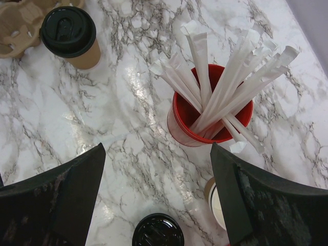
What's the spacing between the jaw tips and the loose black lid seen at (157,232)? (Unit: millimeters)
262 mm
